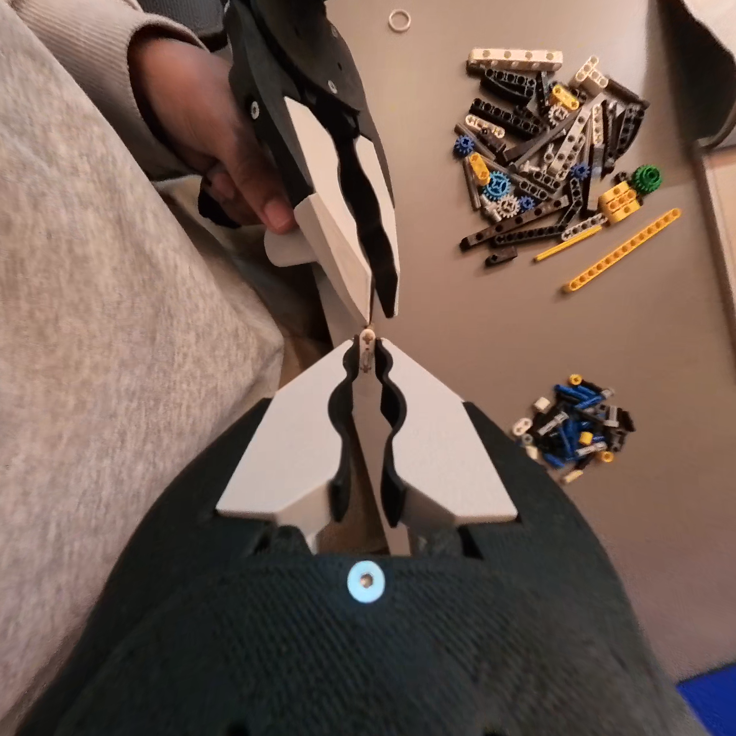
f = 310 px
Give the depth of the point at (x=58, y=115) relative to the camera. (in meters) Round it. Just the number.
0.15
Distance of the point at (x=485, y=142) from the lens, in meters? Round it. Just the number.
0.23
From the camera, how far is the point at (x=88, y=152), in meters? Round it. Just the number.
0.16
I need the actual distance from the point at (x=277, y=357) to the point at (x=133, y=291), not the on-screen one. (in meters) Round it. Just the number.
0.09
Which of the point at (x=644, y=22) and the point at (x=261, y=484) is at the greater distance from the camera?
point at (x=644, y=22)
